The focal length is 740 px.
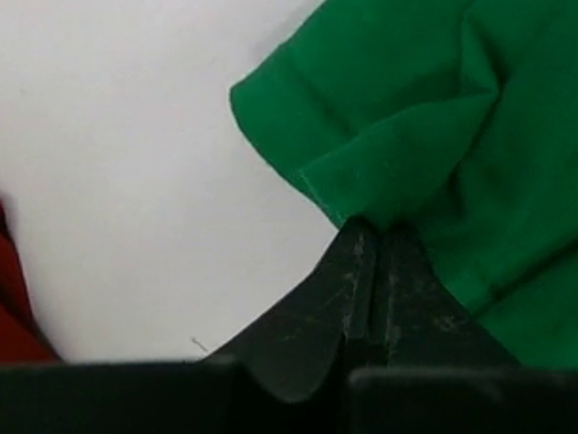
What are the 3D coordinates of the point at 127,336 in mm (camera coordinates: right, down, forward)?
(-52, 39, 260)

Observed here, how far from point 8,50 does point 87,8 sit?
3.4 centimetres

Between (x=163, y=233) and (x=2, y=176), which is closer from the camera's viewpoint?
(x=163, y=233)

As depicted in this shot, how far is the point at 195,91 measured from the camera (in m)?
0.200

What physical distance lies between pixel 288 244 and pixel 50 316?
105 millimetres

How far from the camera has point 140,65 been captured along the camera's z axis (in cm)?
20.5

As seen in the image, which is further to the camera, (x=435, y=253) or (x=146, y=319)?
(x=146, y=319)

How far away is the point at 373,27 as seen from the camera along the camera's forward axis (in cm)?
15.7

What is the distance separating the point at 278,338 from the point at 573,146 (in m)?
0.093

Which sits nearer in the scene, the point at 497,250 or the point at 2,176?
the point at 497,250

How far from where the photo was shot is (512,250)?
167 mm

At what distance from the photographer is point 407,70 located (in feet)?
0.524

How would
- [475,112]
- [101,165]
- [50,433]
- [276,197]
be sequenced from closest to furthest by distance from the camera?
[50,433] → [475,112] → [276,197] → [101,165]

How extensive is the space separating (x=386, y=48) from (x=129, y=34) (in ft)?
0.253

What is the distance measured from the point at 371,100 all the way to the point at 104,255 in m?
0.116

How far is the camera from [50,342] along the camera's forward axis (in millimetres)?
280

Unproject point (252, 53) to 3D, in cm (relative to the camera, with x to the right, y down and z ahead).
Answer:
(-0.9, -4.1, 18.6)

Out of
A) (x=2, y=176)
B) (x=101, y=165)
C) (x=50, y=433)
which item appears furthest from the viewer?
(x=2, y=176)

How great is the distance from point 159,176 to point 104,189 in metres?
0.022

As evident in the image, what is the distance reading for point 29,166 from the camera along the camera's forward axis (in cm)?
24.3

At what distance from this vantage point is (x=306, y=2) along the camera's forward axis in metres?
0.173

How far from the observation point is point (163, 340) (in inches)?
9.95

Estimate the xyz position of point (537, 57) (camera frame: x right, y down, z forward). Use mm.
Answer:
(52, -33, 146)
